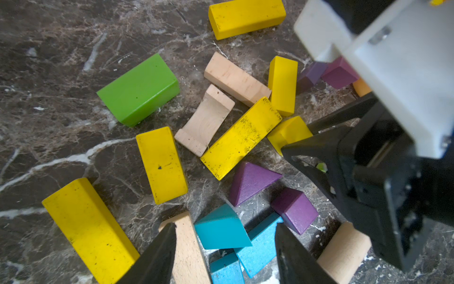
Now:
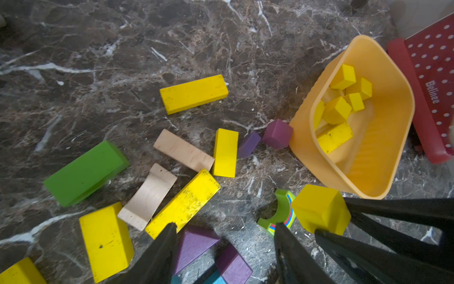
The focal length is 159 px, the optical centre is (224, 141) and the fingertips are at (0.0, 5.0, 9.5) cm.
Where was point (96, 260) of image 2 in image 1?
[156, 181]
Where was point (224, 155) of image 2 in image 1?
[282, 87]
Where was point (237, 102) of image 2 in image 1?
[292, 31]
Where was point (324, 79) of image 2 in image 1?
out of view
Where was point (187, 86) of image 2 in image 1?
[240, 4]
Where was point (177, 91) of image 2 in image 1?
[228, 8]
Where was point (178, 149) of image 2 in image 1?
[231, 76]
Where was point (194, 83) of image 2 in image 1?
[248, 1]
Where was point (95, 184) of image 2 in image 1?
[149, 102]
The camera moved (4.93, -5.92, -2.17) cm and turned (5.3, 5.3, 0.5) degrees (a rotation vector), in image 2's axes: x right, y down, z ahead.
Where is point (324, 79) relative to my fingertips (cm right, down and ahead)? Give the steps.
In image 1: out of view, so can't triangulate
Estimated depth ~ 24.5 cm
Right of the camera ~ 15.4 cm
Down from the camera ~ -8.9 cm
Offset = (right, down, depth) - fingertips = (15.4, -8.9, 24.5) - (0.0, 5.0, 9.5) = (15.4, -13.9, 15.0) cm
Would the fingertips close on that exact spot? no
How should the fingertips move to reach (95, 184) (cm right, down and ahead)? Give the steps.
In image 1: (149, 102)
Lens distortion: small, but non-square pixels can throw off triangulation
Estimated depth ~ 15.7 cm
Right of the camera ~ -12.8 cm
Down from the camera ~ 3.9 cm
Offset = (right, down, depth) - fingertips = (-12.8, 3.9, 15.7) - (0.0, 5.0, 9.5) = (-12.8, -1.1, 6.2) cm
Would the fingertips close on that exact spot? no
